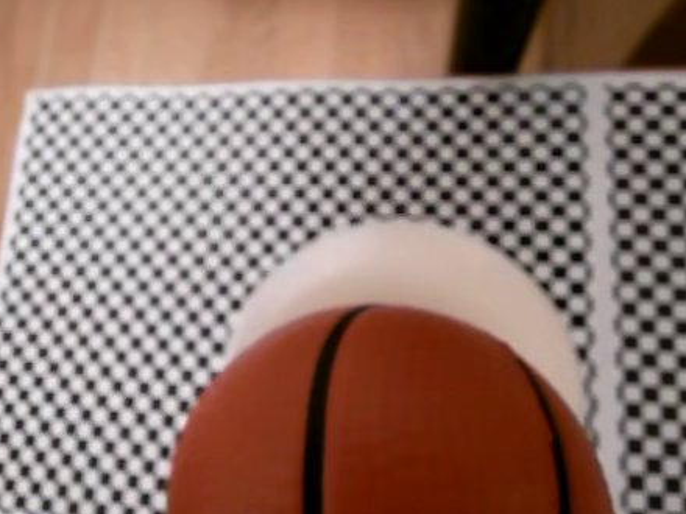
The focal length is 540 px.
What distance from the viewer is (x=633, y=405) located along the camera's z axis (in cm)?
22.0

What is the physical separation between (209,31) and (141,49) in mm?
129

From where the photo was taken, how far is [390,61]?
925 millimetres

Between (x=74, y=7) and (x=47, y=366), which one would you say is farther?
(x=74, y=7)

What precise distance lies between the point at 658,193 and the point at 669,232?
1.7 centimetres

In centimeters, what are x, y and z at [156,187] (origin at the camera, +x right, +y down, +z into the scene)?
(-8.9, -3.3, 25.4)

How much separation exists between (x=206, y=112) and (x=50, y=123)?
0.083 meters

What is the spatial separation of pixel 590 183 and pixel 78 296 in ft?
0.763

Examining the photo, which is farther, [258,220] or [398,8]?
[398,8]

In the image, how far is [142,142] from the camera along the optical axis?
0.259 meters

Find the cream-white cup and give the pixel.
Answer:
(407, 273)

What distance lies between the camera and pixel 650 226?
231mm

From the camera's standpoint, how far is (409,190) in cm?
24.2

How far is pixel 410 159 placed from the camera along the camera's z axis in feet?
0.801

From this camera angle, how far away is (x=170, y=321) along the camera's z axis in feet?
0.789

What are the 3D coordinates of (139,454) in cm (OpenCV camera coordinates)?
(-8.9, 8.6, 23.1)

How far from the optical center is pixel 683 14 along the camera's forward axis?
41.0 centimetres
